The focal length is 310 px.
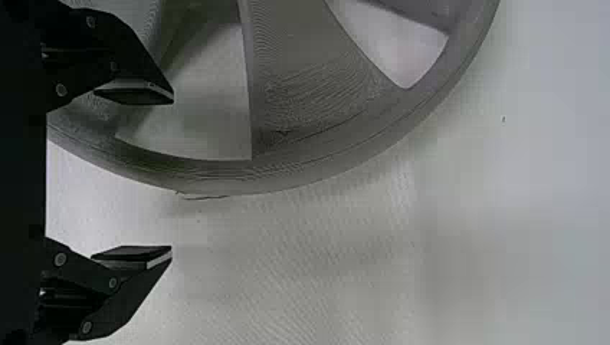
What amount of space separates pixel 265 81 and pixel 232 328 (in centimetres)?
14.1

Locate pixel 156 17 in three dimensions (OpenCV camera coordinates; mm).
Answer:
(-86, -90, 175)

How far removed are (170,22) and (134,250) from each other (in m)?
0.133

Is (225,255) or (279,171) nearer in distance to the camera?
(279,171)

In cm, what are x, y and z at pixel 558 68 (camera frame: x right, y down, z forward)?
(16.6, -7.1, 20.2)

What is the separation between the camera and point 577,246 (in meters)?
0.192

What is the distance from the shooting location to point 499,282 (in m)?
0.187

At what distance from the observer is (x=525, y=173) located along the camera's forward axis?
0.195m

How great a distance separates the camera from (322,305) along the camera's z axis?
0.180m

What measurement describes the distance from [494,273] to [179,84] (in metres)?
0.223

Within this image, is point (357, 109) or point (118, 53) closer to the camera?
point (118, 53)

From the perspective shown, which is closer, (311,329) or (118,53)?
(118,53)

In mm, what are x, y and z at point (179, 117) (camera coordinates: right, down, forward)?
(-76, -35, 184)

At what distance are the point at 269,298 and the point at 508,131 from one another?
0.181 metres

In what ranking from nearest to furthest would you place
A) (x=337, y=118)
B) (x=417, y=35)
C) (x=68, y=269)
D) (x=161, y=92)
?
(x=68, y=269) → (x=161, y=92) → (x=337, y=118) → (x=417, y=35)

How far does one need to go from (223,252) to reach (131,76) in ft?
0.346

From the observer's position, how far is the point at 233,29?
0.189 m

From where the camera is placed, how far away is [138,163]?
0.450ft

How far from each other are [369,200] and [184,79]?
13.3cm

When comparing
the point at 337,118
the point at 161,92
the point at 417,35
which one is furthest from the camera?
the point at 417,35

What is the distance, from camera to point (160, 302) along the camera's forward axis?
0.176 metres

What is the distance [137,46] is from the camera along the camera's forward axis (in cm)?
11.9

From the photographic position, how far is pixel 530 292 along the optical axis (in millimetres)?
188
